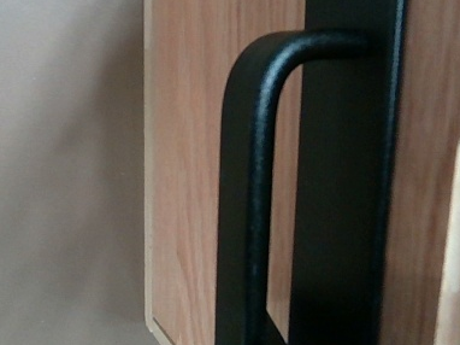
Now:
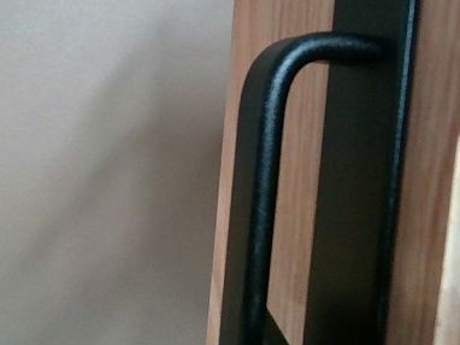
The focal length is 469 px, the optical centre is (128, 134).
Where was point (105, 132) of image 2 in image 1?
out of view
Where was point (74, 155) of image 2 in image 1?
out of view
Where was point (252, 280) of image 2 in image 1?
on the gripper
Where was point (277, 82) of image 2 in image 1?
moved
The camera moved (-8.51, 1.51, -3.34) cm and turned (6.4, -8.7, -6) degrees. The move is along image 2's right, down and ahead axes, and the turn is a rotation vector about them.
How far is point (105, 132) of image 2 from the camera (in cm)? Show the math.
Match in image 1: out of view, so can't triangulate
Depth by eye ≈ 36.7 cm
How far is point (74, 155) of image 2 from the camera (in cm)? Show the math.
Match in image 1: out of view, so can't triangulate
Depth by eye ≈ 36.4 cm
